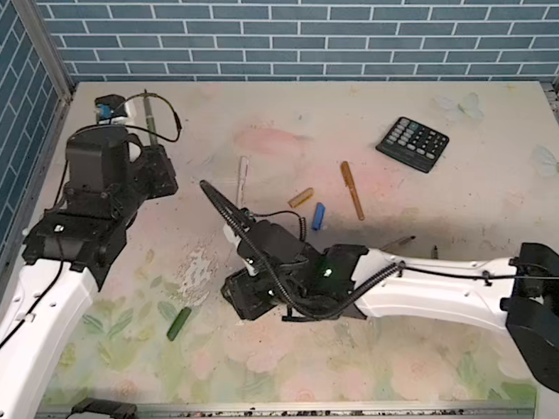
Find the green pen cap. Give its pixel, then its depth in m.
(174, 327), 0.871 m
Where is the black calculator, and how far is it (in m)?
(418, 145), 1.100 m
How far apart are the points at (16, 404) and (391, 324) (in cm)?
61.0
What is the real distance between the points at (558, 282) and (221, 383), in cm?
55.6
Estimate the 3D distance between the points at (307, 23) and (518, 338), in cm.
81.2
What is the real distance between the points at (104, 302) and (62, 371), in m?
0.12
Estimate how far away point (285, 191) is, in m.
1.06
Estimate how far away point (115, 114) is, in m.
0.66
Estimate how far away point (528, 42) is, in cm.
118.8
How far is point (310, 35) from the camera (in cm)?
116.4
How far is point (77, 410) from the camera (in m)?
0.65
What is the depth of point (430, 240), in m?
0.99
